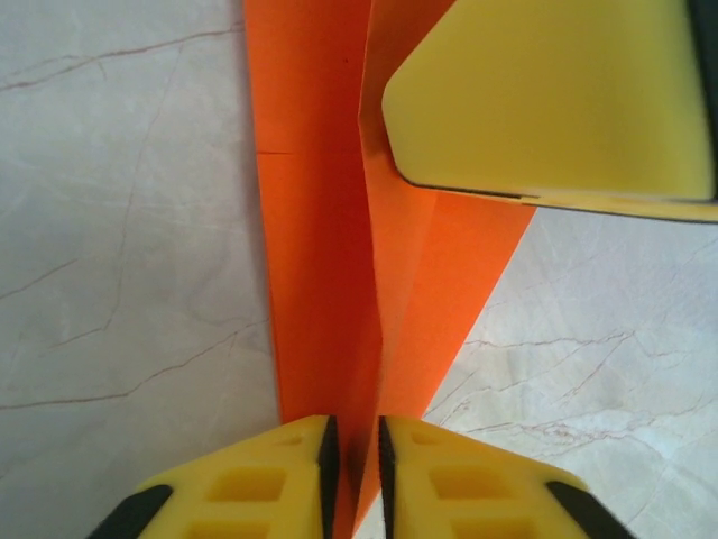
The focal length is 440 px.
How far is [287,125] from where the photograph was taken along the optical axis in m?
0.086

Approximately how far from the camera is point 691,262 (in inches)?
7.05

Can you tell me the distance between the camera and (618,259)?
0.495 ft

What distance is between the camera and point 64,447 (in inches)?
2.78

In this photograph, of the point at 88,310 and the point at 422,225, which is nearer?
the point at 88,310

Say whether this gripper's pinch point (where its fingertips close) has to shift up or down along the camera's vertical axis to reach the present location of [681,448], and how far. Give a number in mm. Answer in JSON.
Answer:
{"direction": "down", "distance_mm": 39}

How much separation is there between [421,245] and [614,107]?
0.062 meters

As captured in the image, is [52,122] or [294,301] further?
[294,301]

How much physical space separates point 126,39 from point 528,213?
10.4cm

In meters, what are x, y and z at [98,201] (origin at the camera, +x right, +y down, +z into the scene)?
(-0.042, -0.011, 0.072)

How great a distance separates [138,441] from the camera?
7.6 cm

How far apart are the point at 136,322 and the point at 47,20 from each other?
49mm

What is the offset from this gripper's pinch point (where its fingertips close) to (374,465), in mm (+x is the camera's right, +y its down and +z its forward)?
(4, 10, 9)

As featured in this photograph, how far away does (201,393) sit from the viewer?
8.1 centimetres

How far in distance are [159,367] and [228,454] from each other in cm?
2.0

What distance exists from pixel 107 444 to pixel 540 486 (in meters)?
0.069

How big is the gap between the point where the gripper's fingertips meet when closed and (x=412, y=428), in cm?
1.7

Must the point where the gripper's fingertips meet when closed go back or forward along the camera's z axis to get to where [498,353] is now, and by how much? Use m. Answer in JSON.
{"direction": "forward", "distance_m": 0.029}

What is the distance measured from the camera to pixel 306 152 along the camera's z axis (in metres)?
0.088

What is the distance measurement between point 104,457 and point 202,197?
0.048 m

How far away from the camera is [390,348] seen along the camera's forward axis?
0.102 m

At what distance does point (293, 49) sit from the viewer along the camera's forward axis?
0.085m

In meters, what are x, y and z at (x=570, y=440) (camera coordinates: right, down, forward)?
(0.070, 0.055, 0.141)

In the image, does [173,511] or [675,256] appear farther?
[675,256]

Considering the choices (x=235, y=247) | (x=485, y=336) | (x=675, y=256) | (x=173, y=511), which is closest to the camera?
(x=173, y=511)

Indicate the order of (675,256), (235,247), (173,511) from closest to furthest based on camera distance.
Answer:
(173,511) → (235,247) → (675,256)

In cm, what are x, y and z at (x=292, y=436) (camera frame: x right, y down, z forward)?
(-1.1, 2.9, 7.8)
